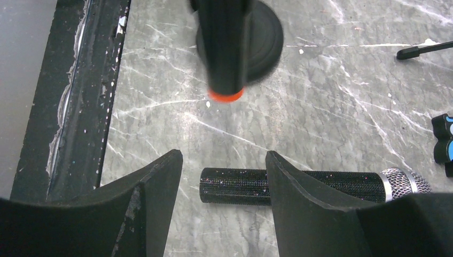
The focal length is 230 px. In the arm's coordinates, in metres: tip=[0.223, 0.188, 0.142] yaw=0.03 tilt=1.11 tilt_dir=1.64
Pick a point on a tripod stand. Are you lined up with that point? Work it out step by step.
Tripod stand: pixel (409, 53)
Where the gripper would land, going straight down: (235, 168)
Gap right in the image ≈ 0.213 m
Gap up in the image ≈ 0.137 m
Image right, in the arm's axes = (cos(yaw), sin(yaw)) = (cos(0.03), sin(0.03)) = (1.000, 0.030)
Image up, in the arm's axes = (-sin(yaw), cos(yaw)) = (-0.030, 1.000)
Move = gap right * image right + gap up * image up = 0.213 * (1.000, 0.030) + 0.137 * (-0.030, 1.000) = (0.209, 0.143) m
Goal = tip + move = (0.223, 0.188) + (0.209, 0.143) = (0.432, 0.331) m
Distance to move = sqrt(0.209^2 + 0.143^2) = 0.253 m
Lined up (within 0.02 m)? 0.253 >= 0.02, so no
